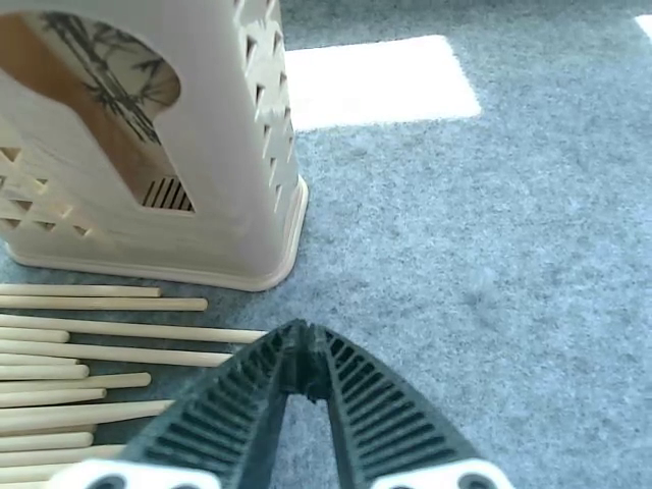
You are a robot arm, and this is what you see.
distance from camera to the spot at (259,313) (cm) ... 20.7
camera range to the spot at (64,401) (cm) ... 18.6
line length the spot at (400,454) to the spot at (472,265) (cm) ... 15.0
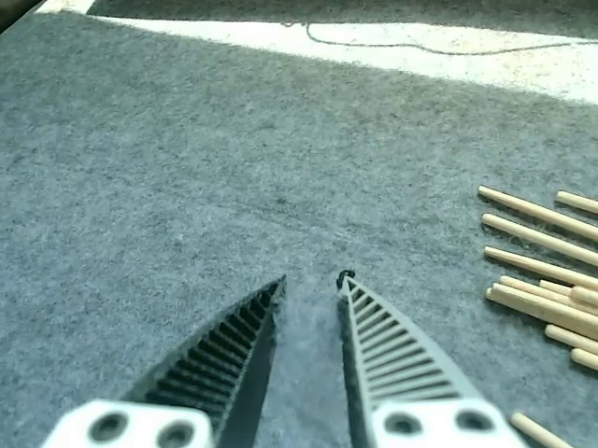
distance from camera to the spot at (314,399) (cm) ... 18.3
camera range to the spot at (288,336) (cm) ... 20.0
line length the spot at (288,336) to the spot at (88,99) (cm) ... 25.8
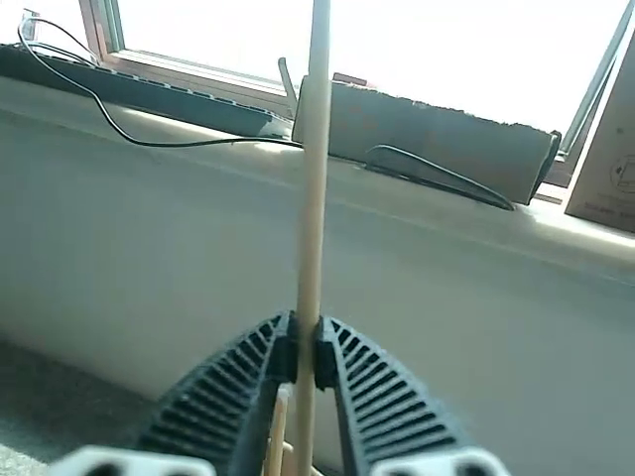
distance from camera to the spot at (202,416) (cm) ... 8.7
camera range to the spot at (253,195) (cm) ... 37.9
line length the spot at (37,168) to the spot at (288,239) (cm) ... 26.0
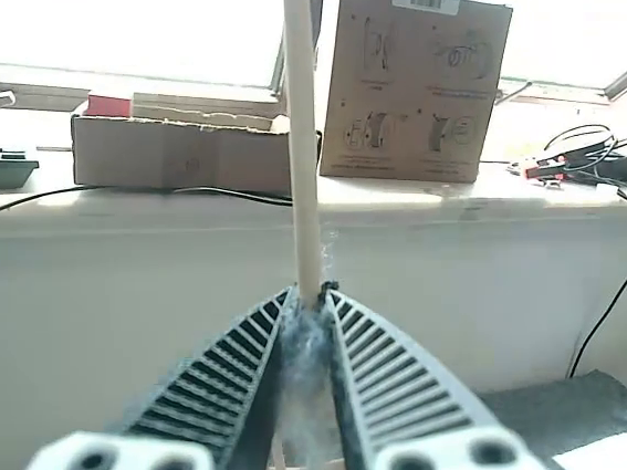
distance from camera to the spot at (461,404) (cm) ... 9.0
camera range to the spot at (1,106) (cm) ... 61.1
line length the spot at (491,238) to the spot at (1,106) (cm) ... 60.7
